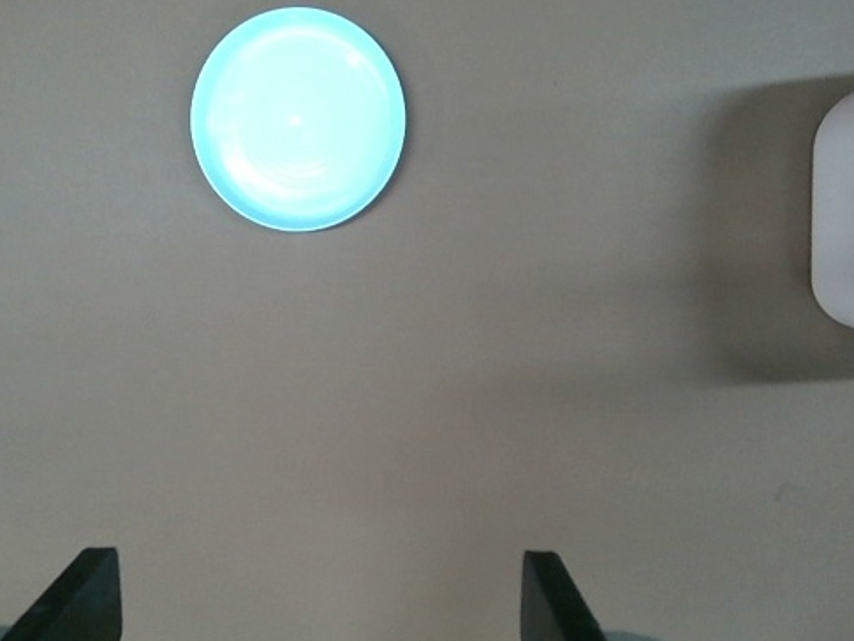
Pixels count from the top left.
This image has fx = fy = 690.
The blue plate: how wide? Use a full sentence.

For the blue plate, the width is 184 millimetres.

